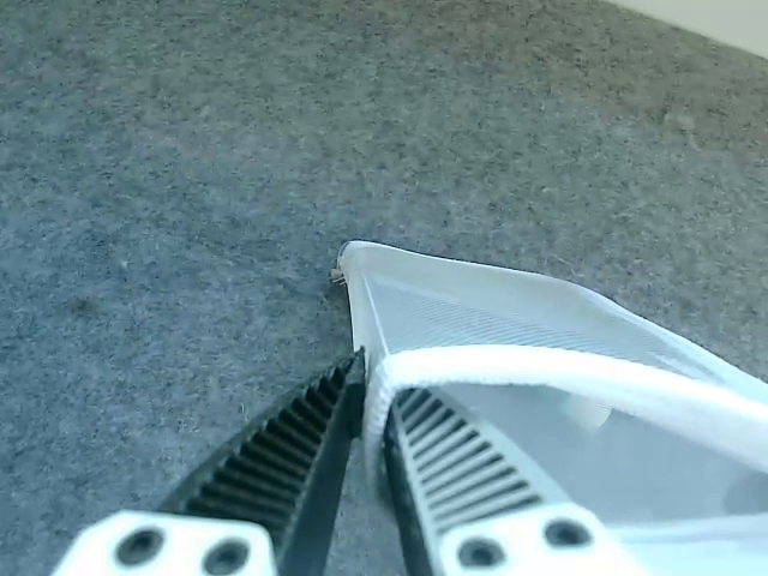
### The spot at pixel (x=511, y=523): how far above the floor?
~20.3 cm

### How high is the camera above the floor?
~28.4 cm

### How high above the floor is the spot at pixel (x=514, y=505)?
~19.7 cm

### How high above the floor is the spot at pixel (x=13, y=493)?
~0.0 cm

